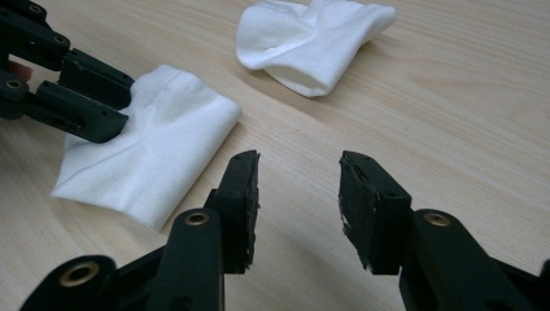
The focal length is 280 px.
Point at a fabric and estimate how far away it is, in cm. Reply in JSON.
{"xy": [130, 175], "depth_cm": 14.6}
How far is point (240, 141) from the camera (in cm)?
16.7
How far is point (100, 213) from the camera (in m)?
0.147
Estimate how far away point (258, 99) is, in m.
0.185
